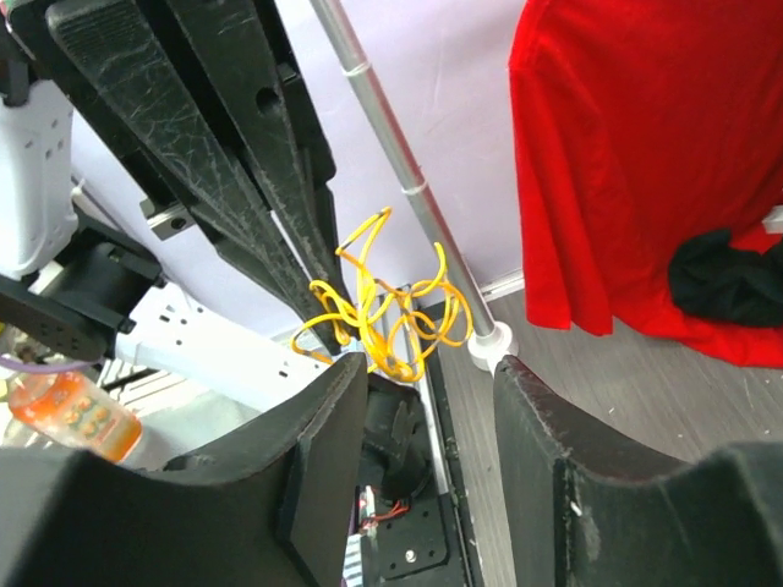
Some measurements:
Determine if the red garment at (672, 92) is positioned left of the end effector. Yes or no?

no

How far forward must the end effector still travel before its fingertips draw even with the red garment, in metres? Number only.

0.316

